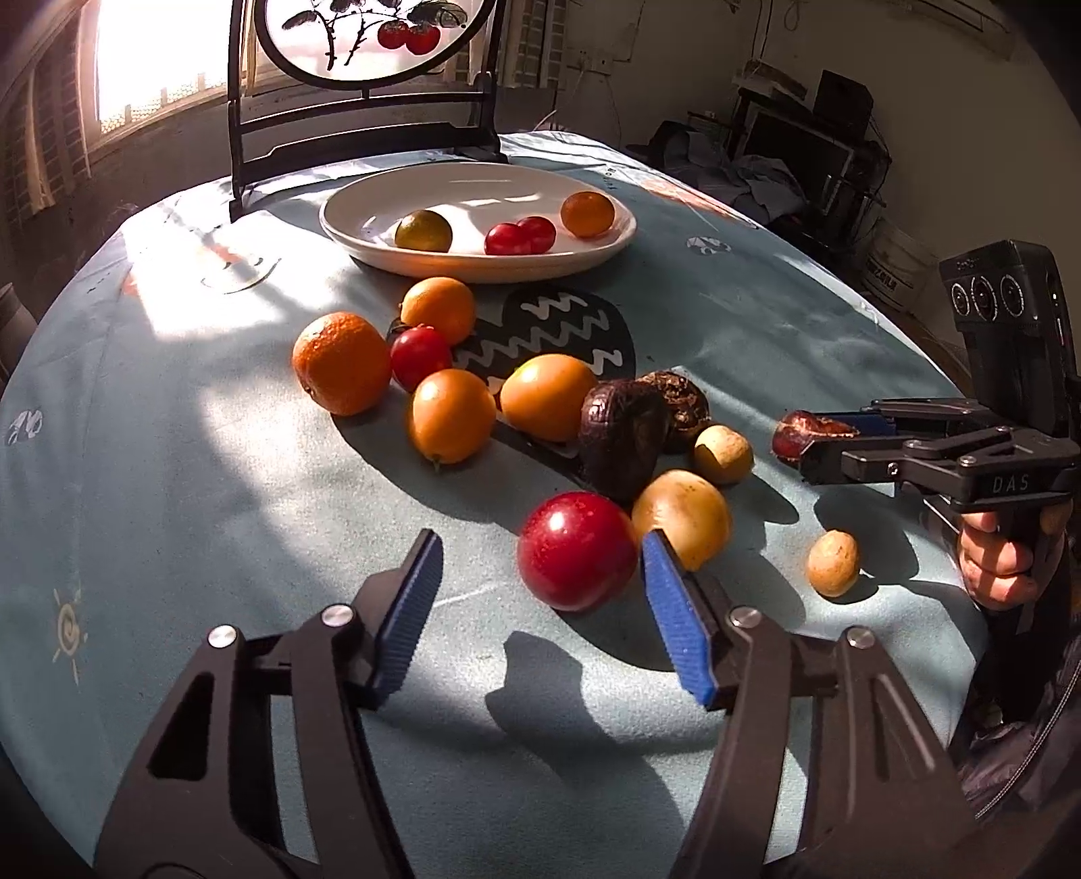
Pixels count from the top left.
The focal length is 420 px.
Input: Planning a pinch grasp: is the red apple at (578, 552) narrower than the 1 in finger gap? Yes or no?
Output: no
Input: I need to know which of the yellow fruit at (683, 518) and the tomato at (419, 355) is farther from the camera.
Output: the tomato
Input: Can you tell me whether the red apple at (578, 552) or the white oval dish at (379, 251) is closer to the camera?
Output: the red apple
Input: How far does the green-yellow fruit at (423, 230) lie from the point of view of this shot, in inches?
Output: ~9.2 in
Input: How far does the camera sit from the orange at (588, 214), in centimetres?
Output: ~30.6 cm
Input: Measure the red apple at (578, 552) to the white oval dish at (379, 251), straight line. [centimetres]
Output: ~20.2 cm
